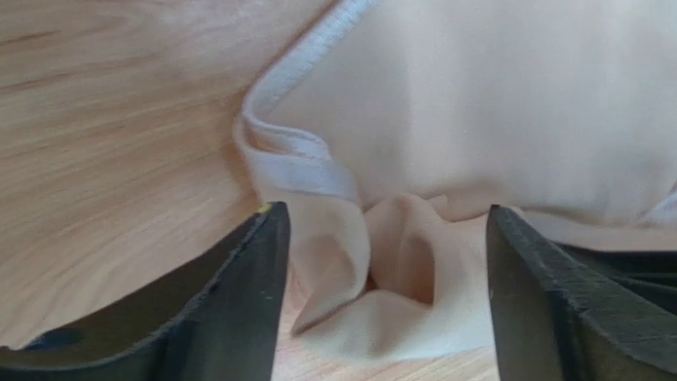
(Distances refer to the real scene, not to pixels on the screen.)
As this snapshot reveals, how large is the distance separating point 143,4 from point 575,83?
15.7cm

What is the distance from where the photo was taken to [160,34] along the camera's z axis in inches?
5.93

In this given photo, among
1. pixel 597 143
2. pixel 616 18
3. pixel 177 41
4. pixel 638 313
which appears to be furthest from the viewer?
pixel 597 143

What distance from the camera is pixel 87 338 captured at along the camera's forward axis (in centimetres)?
7.6

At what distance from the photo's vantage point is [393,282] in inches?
7.76

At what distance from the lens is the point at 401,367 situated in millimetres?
236

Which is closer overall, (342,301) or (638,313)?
(638,313)

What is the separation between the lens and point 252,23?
0.527 feet

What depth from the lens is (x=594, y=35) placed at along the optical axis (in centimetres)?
22.5

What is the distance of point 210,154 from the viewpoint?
0.554ft

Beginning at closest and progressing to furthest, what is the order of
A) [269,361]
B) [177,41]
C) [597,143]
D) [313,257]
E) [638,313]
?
1. [638,313]
2. [269,361]
3. [177,41]
4. [313,257]
5. [597,143]

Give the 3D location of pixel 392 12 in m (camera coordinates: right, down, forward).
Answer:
(0.016, -0.052, 0.179)

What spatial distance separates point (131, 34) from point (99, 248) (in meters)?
0.054

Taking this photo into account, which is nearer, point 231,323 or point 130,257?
point 231,323

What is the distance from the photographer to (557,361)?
0.286ft

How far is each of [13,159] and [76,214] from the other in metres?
0.020

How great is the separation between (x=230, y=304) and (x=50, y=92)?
0.077 metres

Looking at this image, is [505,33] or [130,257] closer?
[130,257]

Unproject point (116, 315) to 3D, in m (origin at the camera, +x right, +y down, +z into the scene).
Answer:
(-0.029, 0.016, 0.087)

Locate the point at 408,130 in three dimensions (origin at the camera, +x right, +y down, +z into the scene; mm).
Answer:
(22, -19, 198)

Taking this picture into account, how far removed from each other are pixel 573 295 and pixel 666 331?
0.015 meters

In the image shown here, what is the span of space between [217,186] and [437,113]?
0.074 m

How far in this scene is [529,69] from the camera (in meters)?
0.214
